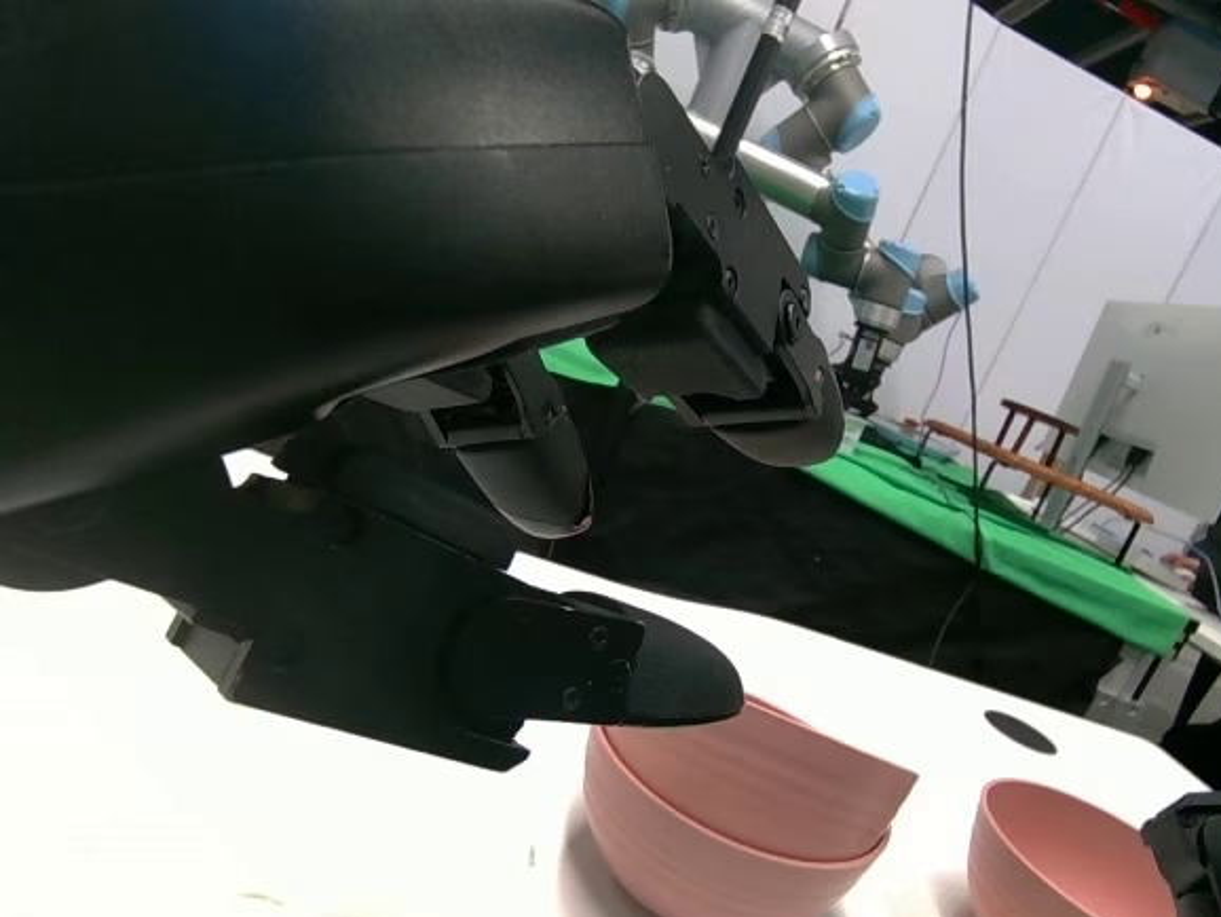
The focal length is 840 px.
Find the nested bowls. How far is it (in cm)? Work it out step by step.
Location: (740, 825)
Edges: (586, 750), (857, 879)
Apparent span = sqrt((857 - 586)^2 + (879 - 750)^2) = 300 px
True span ≈ 9.9 cm
Depth = focal length * true span / apparent span = 840 * 9.9 / 300 = 27.7 cm
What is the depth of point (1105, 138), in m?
2.126
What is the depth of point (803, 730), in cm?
25.9
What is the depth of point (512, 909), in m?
0.273
